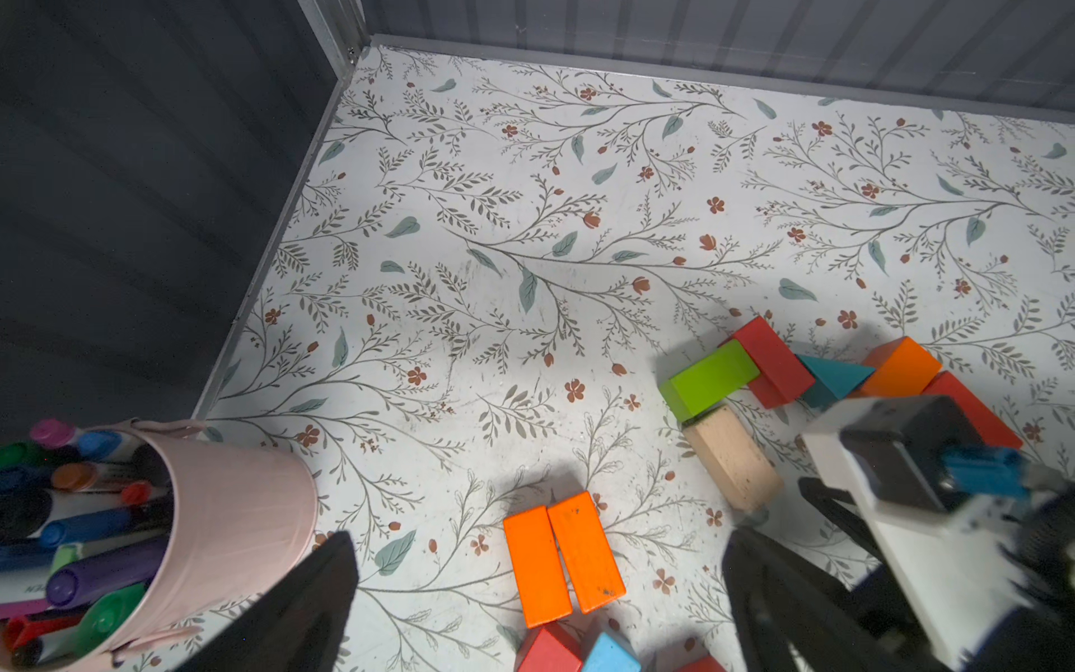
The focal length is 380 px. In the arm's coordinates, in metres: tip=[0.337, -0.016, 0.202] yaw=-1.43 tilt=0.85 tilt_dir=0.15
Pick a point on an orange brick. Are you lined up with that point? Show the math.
Orange brick: at (573, 516)
Spot straight below the gripper: (538, 517)
Error right in the image ≈ 0.022 m
Error up in the image ≈ 0.001 m
Image right, in the arm's axes = (cos(yaw), sin(yaw)) = (cos(-1.43), sin(-1.43)) = (0.140, -0.990)
Image up, in the arm's axes = (-sin(yaw), cos(yaw)) = (0.990, 0.140)
Move = error right × image right + error up × image up = 0.022 × (0.140, -0.990) + 0.001 × (0.990, 0.140) = (0.004, -0.022) m
Target = tip + move = (0.337, -0.016) + (0.004, -0.022) = (0.341, -0.038) m
Distance to move = √(0.004² + (-0.022)²) = 0.022 m
Lined up (within 0.02 m)? 0.022 ≥ 0.02, so no
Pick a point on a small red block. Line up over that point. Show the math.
Small red block: at (546, 640)
Spot straight below the gripper: (538, 517)
Error right in the image ≈ 0.004 m
Error up in the image ≈ -0.061 m
Image right, in the arm's axes = (cos(yaw), sin(yaw)) = (cos(-1.43), sin(-1.43)) = (0.140, -0.990)
Image up, in the arm's axes = (-sin(yaw), cos(yaw)) = (0.990, 0.140)
Move = error right × image right + error up × image up = 0.004 × (0.140, -0.990) + (-0.061) × (0.990, 0.140) = (-0.060, -0.013) m
Target = tip + move = (0.337, -0.016) + (-0.060, -0.013) = (0.277, -0.029) m
Distance to move = √((-0.060)² + (-0.013)²) = 0.061 m
Already lined up (within 0.02 m)? 0.061 ≥ 0.02, so no
